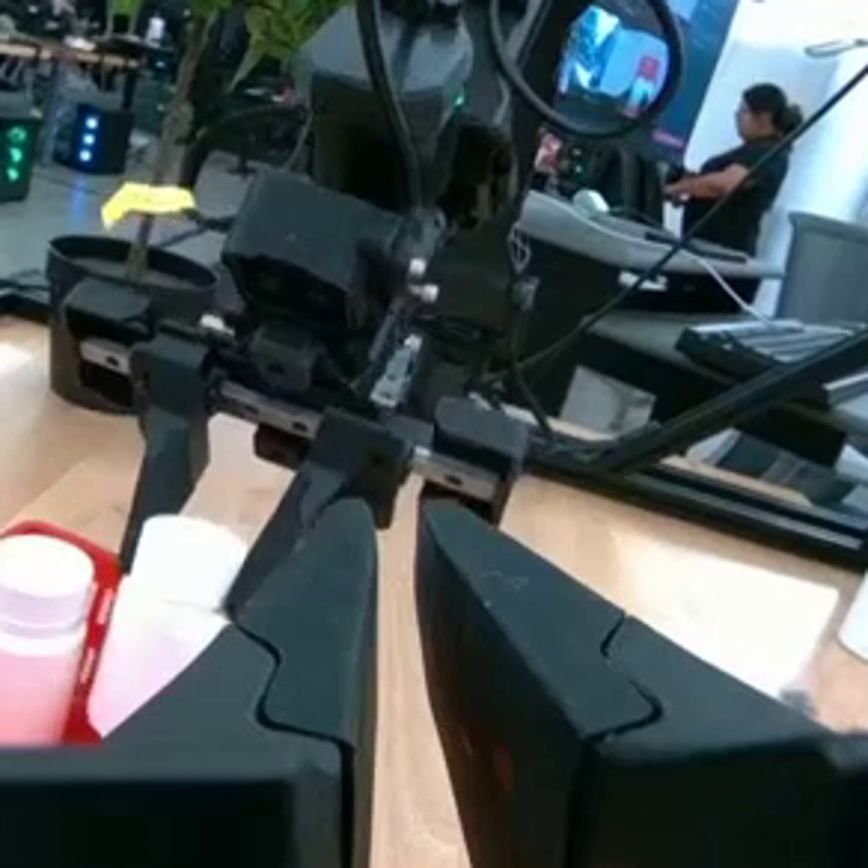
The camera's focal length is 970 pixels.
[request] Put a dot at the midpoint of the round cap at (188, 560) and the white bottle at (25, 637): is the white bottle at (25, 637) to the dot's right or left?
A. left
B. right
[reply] A.
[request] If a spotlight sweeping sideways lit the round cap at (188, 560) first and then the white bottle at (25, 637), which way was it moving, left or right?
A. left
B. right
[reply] A.
